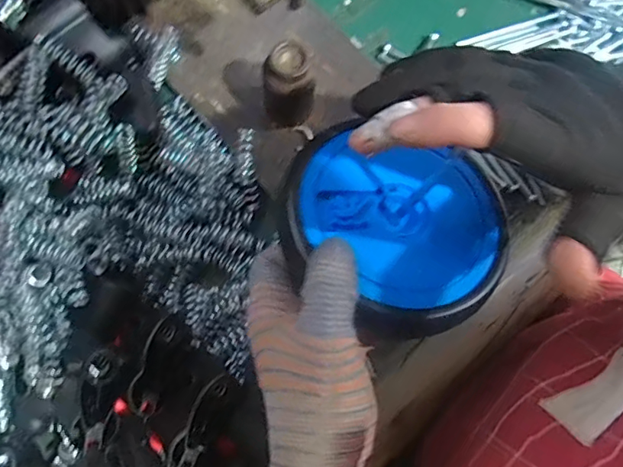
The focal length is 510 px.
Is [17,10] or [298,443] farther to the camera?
[17,10]

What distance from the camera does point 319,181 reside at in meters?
0.286

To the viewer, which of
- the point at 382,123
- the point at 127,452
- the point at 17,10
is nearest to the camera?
the point at 382,123

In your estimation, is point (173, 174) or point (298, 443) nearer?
point (298, 443)

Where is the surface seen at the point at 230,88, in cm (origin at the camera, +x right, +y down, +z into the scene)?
(-6.7, -12.1, 41.9)

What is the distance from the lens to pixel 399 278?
0.267 meters

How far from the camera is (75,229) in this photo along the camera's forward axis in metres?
0.346

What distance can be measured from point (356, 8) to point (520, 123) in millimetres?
297

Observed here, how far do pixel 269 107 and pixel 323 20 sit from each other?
0.096 m

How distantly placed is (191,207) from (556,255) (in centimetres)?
25.7

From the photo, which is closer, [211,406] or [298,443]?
[298,443]

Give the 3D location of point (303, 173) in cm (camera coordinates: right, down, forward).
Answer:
(-0.5, -3.4, 28.6)

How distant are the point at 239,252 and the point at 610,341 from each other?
0.842ft

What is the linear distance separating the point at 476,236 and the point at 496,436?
112mm

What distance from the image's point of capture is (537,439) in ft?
0.844

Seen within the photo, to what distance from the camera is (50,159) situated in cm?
34.0

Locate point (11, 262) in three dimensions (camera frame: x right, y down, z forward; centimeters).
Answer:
(-20.0, 1.9, 33.7)

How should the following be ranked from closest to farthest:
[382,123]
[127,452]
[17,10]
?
[382,123]
[127,452]
[17,10]

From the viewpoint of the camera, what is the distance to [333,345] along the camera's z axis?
9.01 inches

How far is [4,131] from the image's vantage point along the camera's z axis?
0.342 m

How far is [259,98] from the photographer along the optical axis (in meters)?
0.411

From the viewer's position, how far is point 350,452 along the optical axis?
0.230m

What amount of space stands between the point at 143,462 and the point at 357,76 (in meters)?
0.330
